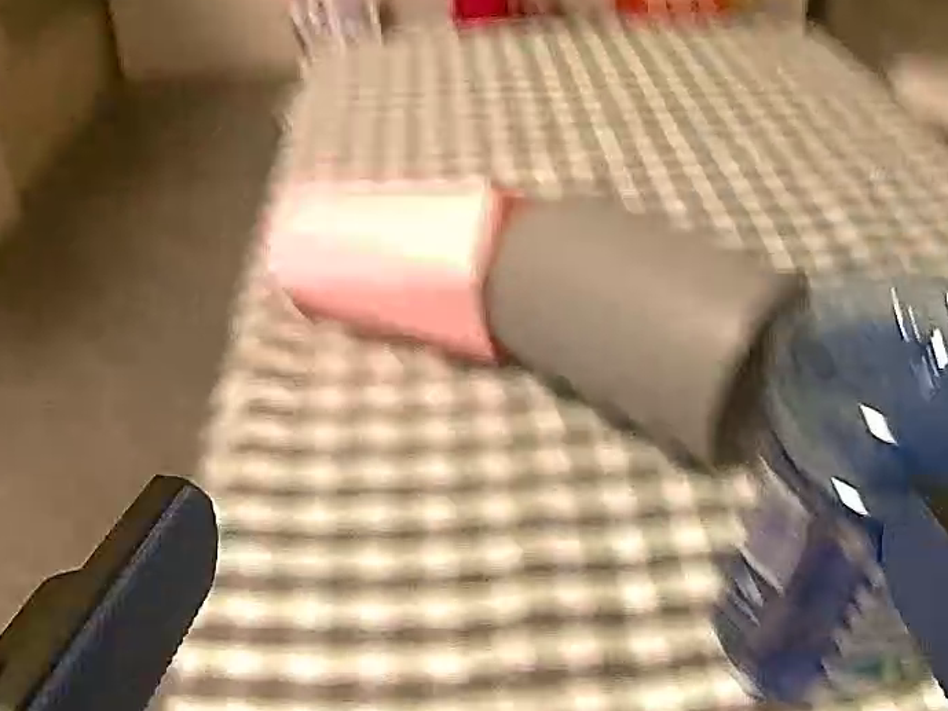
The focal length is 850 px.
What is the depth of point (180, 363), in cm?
107.9
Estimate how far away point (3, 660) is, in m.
0.06
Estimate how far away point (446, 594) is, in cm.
23.8
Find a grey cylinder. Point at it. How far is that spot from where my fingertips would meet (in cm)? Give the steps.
Where the fingertips would meet: at (547, 470), depth ~ 13.1 cm
Grey cylinder: at (614, 304), depth ~ 27.4 cm
Forward = object depth - fingertip depth = 27.4 - 13.1 = 14.3 cm
Right of the fingertips ~ 2.1 cm
Down from the fingertips ~ -1.7 cm
Straight-line distance = sqrt(forward**2 + right**2 + down**2) = sqrt(14.3**2 + 2.1**2 + (-1.7)**2) = 14.6 cm
